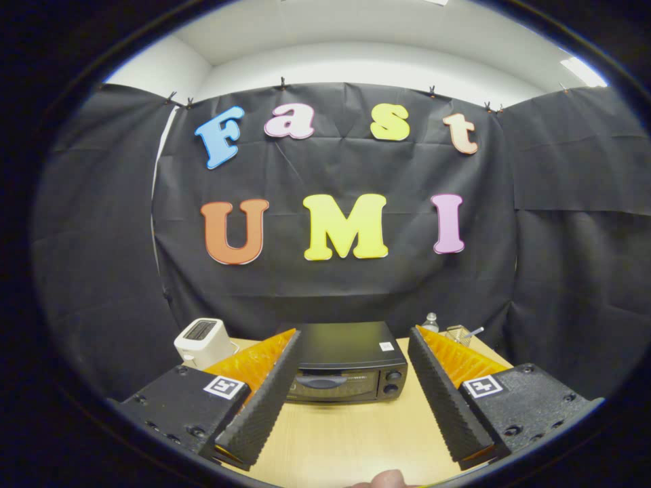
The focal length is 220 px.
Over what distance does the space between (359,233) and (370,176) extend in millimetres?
295

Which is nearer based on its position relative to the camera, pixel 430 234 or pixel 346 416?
pixel 346 416

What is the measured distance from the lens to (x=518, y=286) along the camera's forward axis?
0.754 m

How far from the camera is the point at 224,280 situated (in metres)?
0.927

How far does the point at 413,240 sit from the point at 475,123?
2.828 ft

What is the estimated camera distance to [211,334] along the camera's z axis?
575 mm

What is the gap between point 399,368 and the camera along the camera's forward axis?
1.239ft

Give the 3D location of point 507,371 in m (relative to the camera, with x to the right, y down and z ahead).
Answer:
(0.074, 0.062, 0.053)

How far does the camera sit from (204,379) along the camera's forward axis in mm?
66

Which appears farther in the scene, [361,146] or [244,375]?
[361,146]

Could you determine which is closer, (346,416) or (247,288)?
(346,416)

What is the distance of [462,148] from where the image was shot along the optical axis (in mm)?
859

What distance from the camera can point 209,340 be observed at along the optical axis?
53.6cm

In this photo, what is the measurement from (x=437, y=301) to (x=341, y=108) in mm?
1164

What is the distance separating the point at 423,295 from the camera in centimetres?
89.6

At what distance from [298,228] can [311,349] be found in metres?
0.593

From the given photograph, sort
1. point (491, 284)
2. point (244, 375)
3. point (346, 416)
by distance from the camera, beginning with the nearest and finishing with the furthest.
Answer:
point (244, 375)
point (346, 416)
point (491, 284)

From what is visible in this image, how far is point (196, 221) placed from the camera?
93.9cm

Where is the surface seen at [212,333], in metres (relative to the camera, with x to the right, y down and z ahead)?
(-0.365, 0.310, 0.578)

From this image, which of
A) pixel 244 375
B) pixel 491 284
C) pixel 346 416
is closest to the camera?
pixel 244 375

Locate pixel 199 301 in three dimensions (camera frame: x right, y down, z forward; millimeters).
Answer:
(-636, 309, 938)

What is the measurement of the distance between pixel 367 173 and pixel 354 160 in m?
0.087

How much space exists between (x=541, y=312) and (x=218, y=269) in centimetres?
149.6
